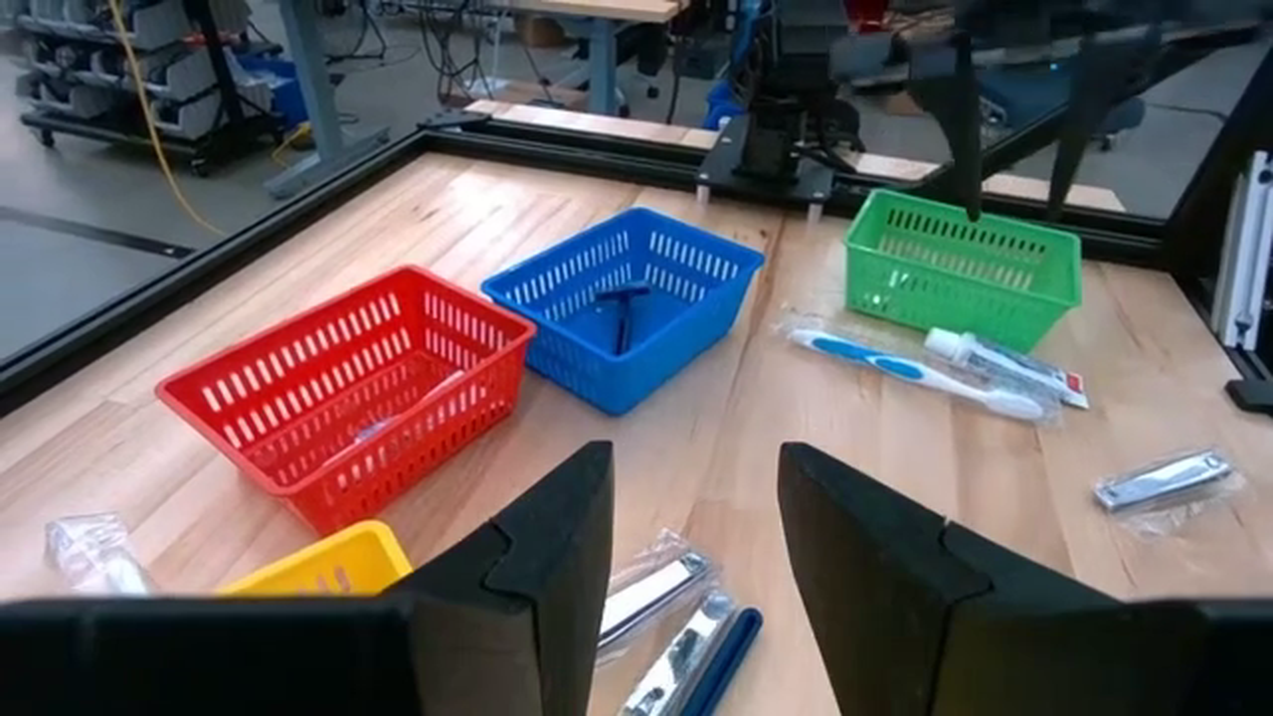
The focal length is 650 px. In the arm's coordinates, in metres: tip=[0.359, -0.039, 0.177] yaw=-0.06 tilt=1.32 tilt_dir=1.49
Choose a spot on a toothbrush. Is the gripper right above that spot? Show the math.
Toothbrush: at (915, 368)
Going straight down, the gripper lands: below the picture
Error right in the picture: about 0.177 m
Error up in the picture: about 0.258 m
Picture right, in the arm's axes = (cos(yaw), sin(yaw)) = (cos(-0.06), sin(-0.06)) = (0.998, -0.060)
Picture up, in the arm's axes = (-sin(yaw), cos(yaw)) = (0.060, 0.998)
Move = error right * picture right + error up * picture up = 0.177 * (0.998, -0.060) + 0.258 * (0.060, 0.998) = (0.192, 0.247) m
New position = tip + move = (0.359, -0.039) + (0.192, 0.247) = (0.551, 0.208) m
Distance to move = sqrt(0.192^2 + 0.247^2) = 0.313 m
Lined up (within 0.02 m)? 0.313 >= 0.02, so no
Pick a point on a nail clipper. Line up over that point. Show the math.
Nail clipper: at (1168, 478)
Going straight down, the gripper lands: below the picture
Error right in the picture: about 0.287 m
Error up in the picture: about 0.171 m
Picture right, in the arm's axes = (cos(yaw), sin(yaw)) = (cos(-0.06), sin(-0.06)) = (0.998, -0.060)
Picture up, in the arm's axes = (-sin(yaw), cos(yaw)) = (0.060, 0.998)
Move = error right * picture right + error up * picture up = 0.287 * (0.998, -0.060) + 0.171 * (0.060, 0.998) = (0.297, 0.153) m
New position = tip + move = (0.359, -0.039) + (0.297, 0.153) = (0.656, 0.114) m
Distance to move = sqrt(0.297^2 + 0.153^2) = 0.334 m
Lined up to begin with (within 0.02 m)? 0.334 >= 0.02, so no
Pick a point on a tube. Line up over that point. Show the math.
Tube: at (1005, 366)
Going straight down, the gripper lands: below the picture
Error right in the picture: about 0.235 m
Error up in the picture: about 0.260 m
Picture right, in the arm's axes = (cos(yaw), sin(yaw)) = (cos(-0.06), sin(-0.06)) = (0.998, -0.060)
Picture up, in the arm's axes = (-sin(yaw), cos(yaw)) = (0.060, 0.998)
Move = error right * picture right + error up * picture up = 0.235 * (0.998, -0.060) + 0.260 * (0.060, 0.998) = (0.250, 0.245) m
New position = tip + move = (0.359, -0.039) + (0.250, 0.245) = (0.609, 0.206) m
Distance to move = sqrt(0.250^2 + 0.245^2) = 0.350 m
Lined up to begin with (within 0.02 m)? 0.350 >= 0.02, so no
